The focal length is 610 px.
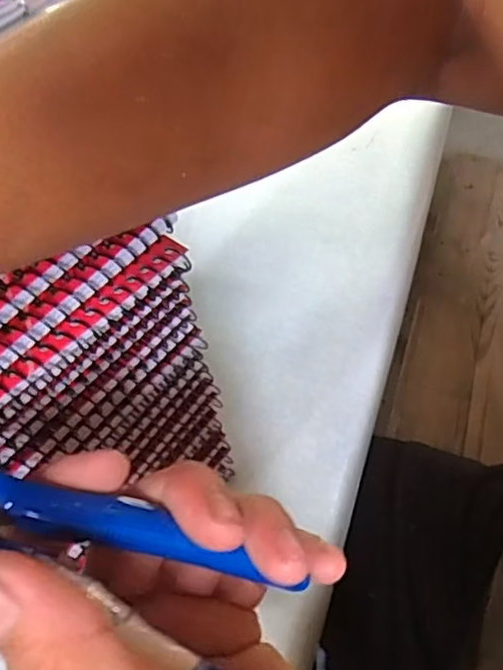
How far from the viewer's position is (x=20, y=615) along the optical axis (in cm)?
13.4

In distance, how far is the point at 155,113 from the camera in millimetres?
132

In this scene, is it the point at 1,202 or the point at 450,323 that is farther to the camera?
the point at 450,323

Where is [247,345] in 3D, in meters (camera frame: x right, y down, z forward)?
(-0.002, 0.005, 0.450)

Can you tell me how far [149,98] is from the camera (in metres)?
0.13

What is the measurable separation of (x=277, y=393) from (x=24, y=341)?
0.25 meters

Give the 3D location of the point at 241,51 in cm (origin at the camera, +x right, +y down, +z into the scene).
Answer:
(-0.2, -6.8, 13.9)

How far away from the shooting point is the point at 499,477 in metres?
0.52

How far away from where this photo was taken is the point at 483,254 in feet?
4.52

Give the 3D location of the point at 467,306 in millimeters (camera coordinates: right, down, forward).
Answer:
(458, -63, 1266)

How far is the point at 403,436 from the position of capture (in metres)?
1.11

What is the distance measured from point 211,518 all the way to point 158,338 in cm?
11.1

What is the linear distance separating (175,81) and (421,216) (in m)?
0.45

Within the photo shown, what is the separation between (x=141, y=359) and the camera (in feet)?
0.85

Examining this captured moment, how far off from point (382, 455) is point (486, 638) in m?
0.17

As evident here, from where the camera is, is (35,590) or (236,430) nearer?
(35,590)

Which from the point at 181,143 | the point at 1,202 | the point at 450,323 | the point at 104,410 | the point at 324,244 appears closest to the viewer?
the point at 1,202

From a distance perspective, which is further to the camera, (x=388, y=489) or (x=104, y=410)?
(x=388, y=489)

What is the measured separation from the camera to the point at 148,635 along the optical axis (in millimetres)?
154

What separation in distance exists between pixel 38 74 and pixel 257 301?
1.155ft

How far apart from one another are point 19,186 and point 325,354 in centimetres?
34.0

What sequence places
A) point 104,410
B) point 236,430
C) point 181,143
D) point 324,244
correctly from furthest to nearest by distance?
1. point 324,244
2. point 236,430
3. point 104,410
4. point 181,143

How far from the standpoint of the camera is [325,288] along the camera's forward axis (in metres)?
0.48
